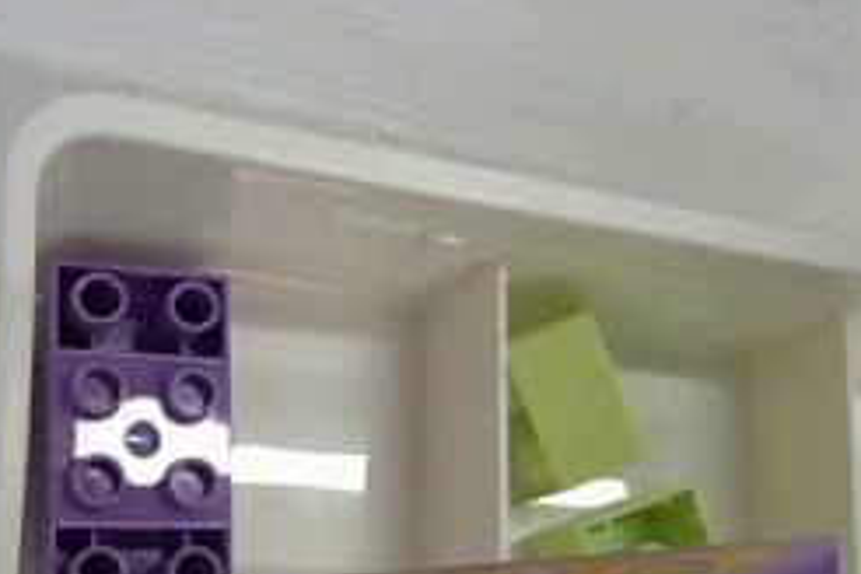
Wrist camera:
The breadth of the small lime yellow-green brick at <572, 428> is about 2.3 centimeters.
